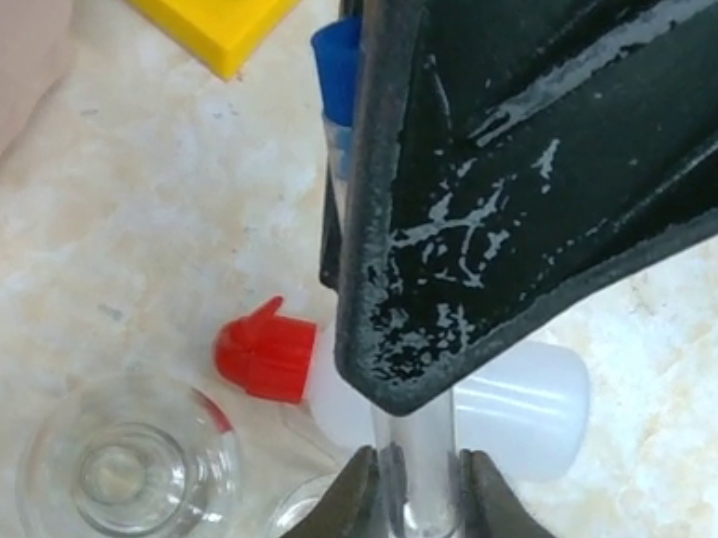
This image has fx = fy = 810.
Any idea how wide the cap located at column 263, row 345 is?
3.7 centimeters
how far away is the white squeeze bottle from the camera in this shot
31.9 centimeters
Measure the straight-line distance from the cap located at column 263, row 345 to the white squeeze bottle located at column 521, row 404.
10.4 centimeters
What's the depth of the cap located at column 263, row 345 in this frame?
30.9 centimeters
